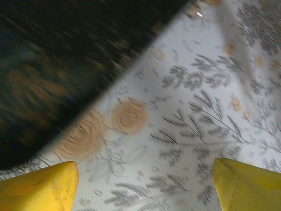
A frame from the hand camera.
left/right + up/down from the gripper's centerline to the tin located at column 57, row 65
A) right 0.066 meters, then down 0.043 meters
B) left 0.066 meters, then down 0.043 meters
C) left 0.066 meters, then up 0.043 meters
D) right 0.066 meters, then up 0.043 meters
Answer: C)
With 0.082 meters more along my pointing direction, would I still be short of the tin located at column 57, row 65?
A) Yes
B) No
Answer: B)
